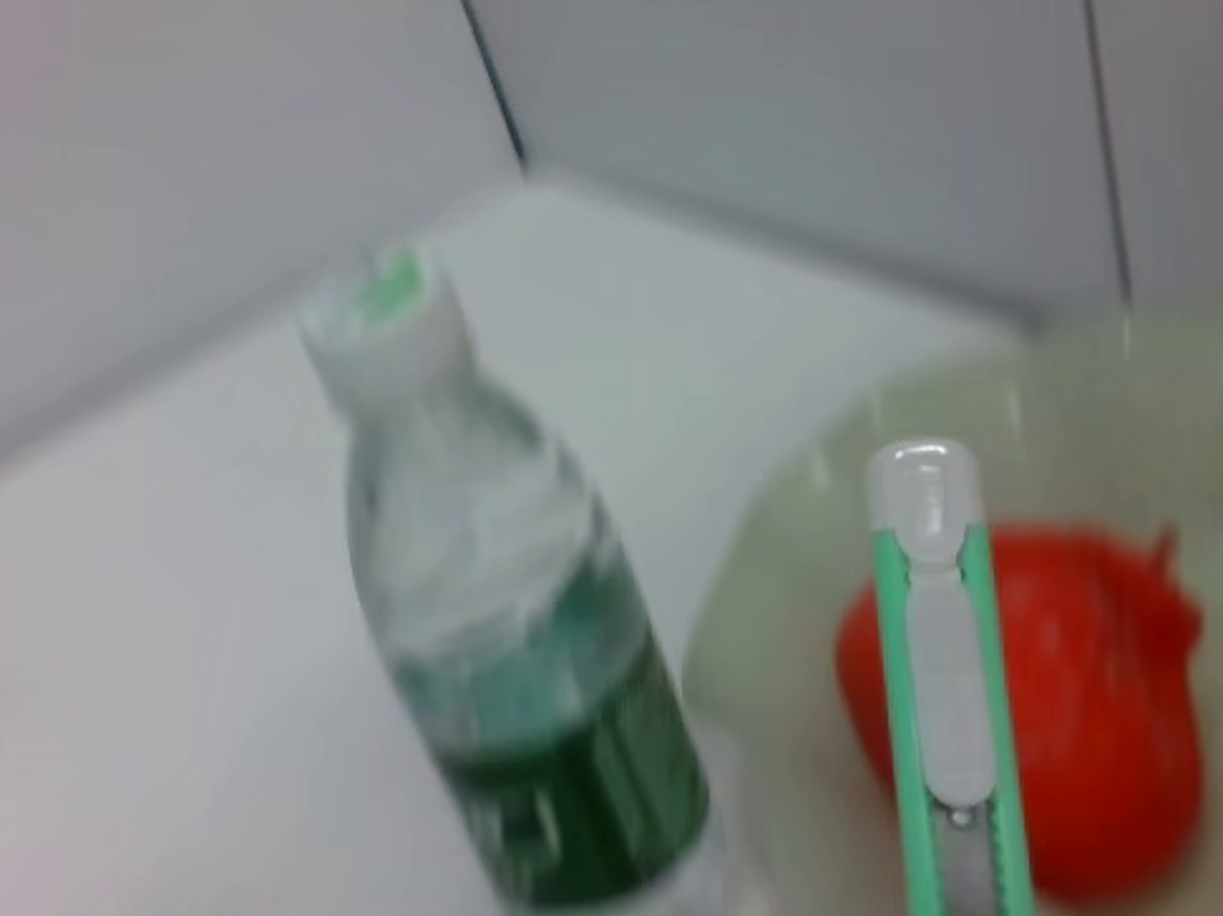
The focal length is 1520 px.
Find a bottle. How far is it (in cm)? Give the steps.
Position in the image: (504, 612)
Edges: (394, 679), (631, 573)
Size in the image = √((631 − 394)² + (679 − 573)²) = 260 px
Actual size ≈ 5.6 cm
Depth = focal length × actual size / size in the image = 1520 × 5.6 / 260 = 32.7 cm
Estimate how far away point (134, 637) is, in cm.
57.2
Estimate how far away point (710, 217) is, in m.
0.704
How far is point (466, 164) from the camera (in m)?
0.814
